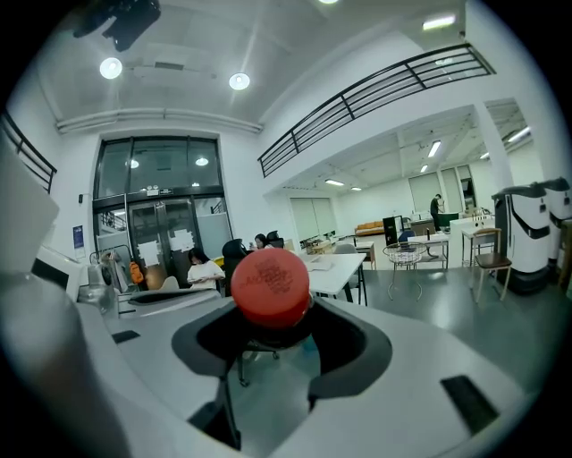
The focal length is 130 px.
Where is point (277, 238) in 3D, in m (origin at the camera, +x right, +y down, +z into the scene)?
(-0.093, 0.112, 2.261)

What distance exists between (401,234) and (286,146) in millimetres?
3537

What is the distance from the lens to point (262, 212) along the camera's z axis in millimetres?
4067

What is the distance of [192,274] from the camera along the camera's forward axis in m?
1.597

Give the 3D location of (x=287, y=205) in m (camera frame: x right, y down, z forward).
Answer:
(0.156, -0.954, 4.793)

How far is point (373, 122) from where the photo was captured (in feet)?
5.303

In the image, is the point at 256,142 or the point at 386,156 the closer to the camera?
the point at 386,156

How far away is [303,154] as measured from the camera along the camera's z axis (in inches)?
108.80

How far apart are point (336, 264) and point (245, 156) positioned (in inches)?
164.97

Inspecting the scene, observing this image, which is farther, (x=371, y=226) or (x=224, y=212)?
(x=371, y=226)

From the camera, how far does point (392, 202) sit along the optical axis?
15.700ft

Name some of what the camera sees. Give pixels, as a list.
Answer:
- small bottle (269, 286)

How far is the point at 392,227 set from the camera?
12.013ft

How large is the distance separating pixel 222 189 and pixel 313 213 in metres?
3.890

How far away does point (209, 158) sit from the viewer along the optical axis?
11.309 ft

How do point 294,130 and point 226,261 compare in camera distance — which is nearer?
point 226,261

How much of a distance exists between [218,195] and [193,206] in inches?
30.19

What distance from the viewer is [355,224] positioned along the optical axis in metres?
6.110
